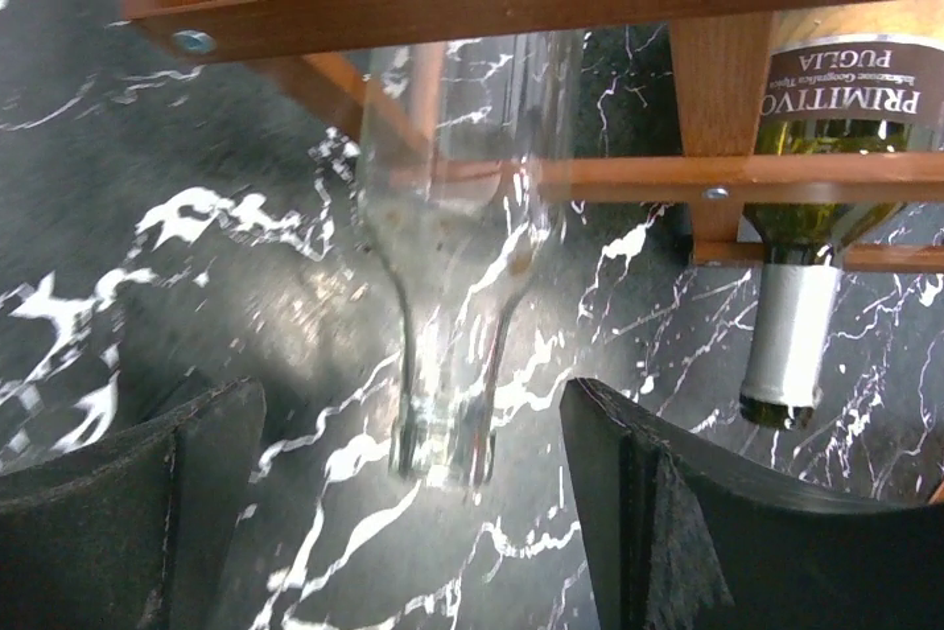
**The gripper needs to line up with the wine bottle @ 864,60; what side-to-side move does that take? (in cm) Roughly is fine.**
Right by 16 centimetres

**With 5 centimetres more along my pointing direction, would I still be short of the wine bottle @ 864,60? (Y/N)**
Y

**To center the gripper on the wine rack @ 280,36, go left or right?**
Left

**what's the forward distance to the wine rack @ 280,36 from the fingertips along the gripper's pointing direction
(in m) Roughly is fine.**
About 0.04 metres

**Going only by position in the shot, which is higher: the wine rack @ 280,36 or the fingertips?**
The wine rack @ 280,36

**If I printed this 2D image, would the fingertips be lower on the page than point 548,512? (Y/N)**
N

